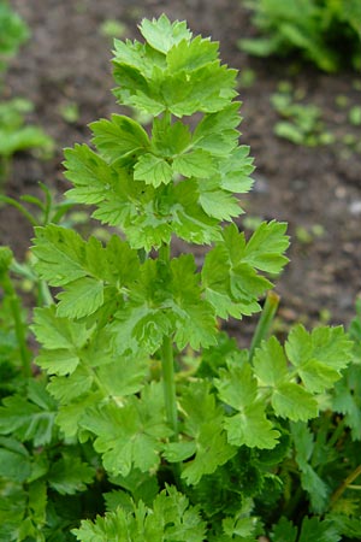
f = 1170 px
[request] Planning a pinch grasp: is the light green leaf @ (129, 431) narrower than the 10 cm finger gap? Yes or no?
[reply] Yes
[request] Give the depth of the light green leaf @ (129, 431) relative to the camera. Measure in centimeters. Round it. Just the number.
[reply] 70
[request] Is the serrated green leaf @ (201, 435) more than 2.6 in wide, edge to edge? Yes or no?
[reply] No
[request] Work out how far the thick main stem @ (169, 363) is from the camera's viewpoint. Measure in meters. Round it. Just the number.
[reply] 0.70
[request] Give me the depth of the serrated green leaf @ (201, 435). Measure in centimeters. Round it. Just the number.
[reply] 71
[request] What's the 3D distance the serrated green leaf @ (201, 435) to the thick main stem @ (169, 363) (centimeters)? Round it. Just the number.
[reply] 5
